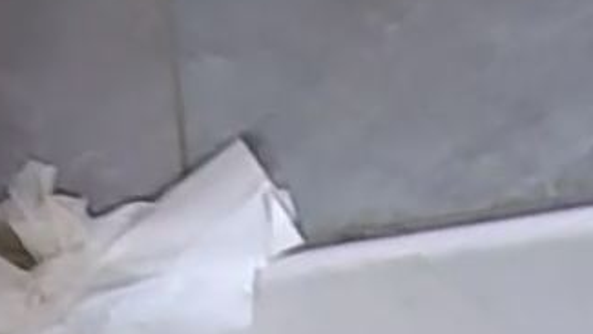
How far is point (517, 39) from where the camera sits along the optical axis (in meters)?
0.487

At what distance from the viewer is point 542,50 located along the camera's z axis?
493mm

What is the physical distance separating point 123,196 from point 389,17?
0.426ft

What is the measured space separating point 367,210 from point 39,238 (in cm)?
14.7

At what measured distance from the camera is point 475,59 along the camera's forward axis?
0.489 m

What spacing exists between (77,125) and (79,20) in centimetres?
4.4

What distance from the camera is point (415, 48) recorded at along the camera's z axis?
0.480 meters

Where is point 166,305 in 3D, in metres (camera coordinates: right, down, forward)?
(-0.054, 0.058, 0.491)

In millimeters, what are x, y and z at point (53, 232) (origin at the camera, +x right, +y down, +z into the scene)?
(-98, 26, 469)

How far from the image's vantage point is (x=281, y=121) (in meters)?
0.488

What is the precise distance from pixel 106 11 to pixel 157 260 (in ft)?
0.316

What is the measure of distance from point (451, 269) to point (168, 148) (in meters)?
0.134

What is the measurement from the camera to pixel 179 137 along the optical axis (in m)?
0.479

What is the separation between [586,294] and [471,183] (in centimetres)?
6.8

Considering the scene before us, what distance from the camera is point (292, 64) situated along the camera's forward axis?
0.471 metres

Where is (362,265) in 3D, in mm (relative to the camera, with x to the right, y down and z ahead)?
(29, 44, 523)

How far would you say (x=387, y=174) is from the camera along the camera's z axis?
0.516 meters

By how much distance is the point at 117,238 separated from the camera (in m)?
0.463

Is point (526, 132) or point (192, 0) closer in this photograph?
point (192, 0)

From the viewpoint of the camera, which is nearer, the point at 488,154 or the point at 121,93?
the point at 121,93

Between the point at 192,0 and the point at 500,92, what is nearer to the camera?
the point at 192,0
